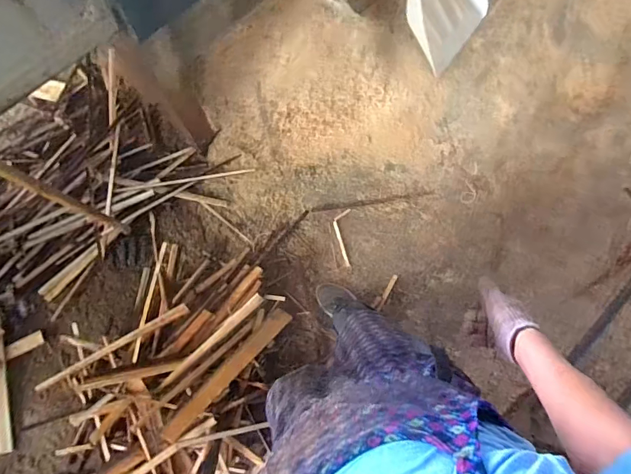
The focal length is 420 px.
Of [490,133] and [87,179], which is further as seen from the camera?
[490,133]

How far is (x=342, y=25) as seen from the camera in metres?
1.524

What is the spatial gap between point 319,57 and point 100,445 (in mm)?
1452

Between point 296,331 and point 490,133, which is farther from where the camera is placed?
point 490,133

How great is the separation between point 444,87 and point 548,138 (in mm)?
466

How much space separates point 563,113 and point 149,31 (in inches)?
62.90

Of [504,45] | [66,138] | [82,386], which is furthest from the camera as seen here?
[504,45]

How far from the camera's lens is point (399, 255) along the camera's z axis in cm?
153.9

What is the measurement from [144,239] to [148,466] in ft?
2.389

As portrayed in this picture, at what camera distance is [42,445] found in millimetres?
1252

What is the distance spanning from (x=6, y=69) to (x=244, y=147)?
2.700 feet

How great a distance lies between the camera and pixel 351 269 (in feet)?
4.985

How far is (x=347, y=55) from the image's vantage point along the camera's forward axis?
159.0 centimetres

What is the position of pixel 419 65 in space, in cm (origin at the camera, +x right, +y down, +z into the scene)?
(46.2, -75.8, 184.6)

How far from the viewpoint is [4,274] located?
1383 mm

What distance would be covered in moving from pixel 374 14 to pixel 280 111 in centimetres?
71.2

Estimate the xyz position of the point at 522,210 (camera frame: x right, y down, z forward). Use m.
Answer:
(0.793, -0.101, 1.595)

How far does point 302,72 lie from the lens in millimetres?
1534

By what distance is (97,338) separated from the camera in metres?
1.376

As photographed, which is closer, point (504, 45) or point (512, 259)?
point (512, 259)

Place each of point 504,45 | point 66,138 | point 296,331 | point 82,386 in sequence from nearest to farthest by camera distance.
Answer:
point 82,386 < point 296,331 < point 66,138 < point 504,45

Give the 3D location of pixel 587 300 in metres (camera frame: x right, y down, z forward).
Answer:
(0.971, 0.225, 1.491)

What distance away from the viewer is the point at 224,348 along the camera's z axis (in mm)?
1311
